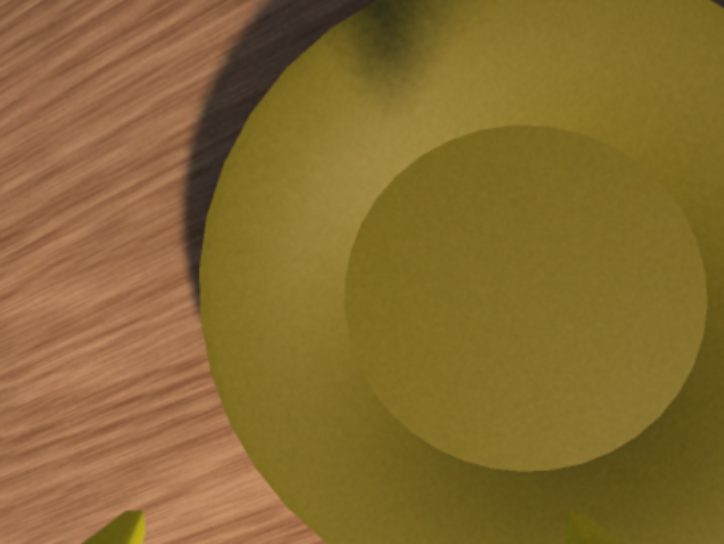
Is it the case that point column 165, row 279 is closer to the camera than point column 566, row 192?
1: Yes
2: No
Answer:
2
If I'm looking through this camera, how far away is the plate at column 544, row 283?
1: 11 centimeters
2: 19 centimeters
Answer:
2
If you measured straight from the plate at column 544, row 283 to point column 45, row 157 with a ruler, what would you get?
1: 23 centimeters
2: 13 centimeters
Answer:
2
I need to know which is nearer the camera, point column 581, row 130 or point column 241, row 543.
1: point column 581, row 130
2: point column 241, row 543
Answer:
1
